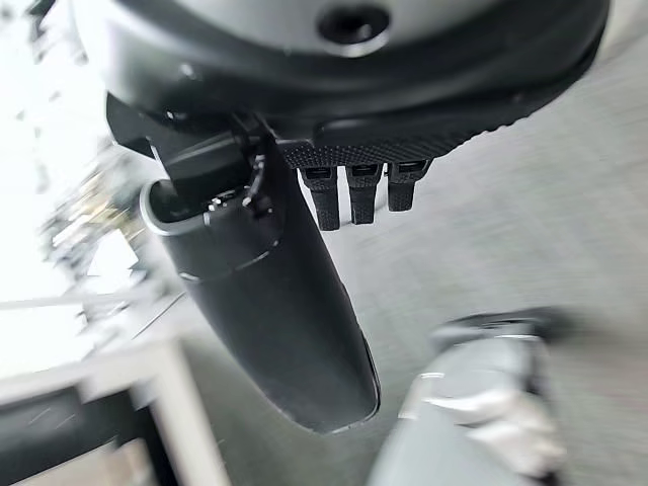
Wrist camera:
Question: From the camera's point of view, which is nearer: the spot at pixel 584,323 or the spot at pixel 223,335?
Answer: the spot at pixel 223,335

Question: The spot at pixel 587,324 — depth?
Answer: 49.1 cm

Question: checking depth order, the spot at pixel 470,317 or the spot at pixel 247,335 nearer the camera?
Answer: the spot at pixel 247,335

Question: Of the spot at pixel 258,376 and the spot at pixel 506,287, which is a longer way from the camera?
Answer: the spot at pixel 506,287

